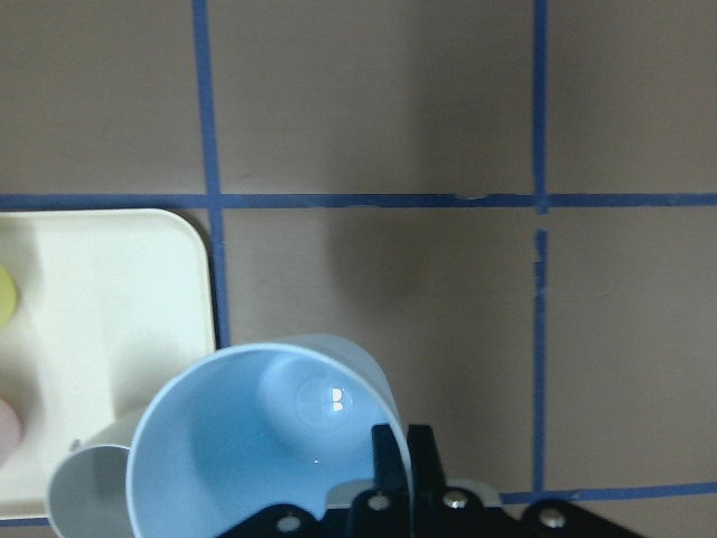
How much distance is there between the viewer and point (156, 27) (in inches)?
13.78

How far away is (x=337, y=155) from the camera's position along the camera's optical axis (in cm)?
37.1

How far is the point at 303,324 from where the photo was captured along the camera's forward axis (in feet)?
1.271

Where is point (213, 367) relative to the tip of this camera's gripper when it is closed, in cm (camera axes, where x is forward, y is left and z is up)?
(1.4, 6.2, 2.5)

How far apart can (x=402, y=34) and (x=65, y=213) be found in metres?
0.262

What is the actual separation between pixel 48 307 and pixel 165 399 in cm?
26.5

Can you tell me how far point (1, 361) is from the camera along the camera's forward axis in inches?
14.61

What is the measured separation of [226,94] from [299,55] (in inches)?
2.25

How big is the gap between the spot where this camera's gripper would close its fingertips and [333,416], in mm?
67

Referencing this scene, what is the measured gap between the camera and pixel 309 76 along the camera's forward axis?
0.362 m

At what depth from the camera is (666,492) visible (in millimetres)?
431

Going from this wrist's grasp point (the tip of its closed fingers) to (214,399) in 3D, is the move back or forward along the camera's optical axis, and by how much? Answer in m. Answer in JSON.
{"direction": "forward", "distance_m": 0.029}

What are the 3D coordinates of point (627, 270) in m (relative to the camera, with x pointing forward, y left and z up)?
(0.401, -0.206, 0.000)

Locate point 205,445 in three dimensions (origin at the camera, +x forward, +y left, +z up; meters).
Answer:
(0.184, 0.055, -0.062)

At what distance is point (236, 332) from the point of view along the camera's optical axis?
38.4cm

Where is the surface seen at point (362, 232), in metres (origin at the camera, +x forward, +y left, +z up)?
(0.381, -0.001, 0.028)

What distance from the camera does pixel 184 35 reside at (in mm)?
352

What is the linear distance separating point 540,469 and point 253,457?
298mm

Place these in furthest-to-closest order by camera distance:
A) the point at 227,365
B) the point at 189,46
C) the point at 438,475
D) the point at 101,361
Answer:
the point at 101,361, the point at 189,46, the point at 227,365, the point at 438,475

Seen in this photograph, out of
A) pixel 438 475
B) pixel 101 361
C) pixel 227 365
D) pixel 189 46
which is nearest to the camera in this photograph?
pixel 438 475

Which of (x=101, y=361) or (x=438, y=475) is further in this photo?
(x=101, y=361)

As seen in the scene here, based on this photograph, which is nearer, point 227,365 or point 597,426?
point 227,365

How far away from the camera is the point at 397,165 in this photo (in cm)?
37.6

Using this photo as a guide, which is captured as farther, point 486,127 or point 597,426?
point 597,426

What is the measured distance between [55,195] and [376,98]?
234mm

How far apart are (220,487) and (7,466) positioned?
0.297 metres

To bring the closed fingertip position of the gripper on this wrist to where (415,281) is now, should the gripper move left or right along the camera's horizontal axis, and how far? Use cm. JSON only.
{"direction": "right", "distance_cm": 2.8}
